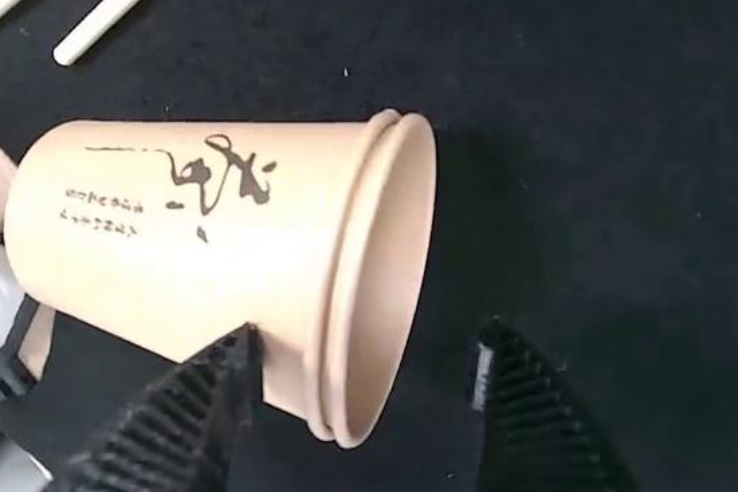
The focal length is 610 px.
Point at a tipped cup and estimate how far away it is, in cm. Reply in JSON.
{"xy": [222, 246], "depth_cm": 13.7}
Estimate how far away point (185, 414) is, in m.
0.10
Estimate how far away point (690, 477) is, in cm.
19.2
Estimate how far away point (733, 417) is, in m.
0.18
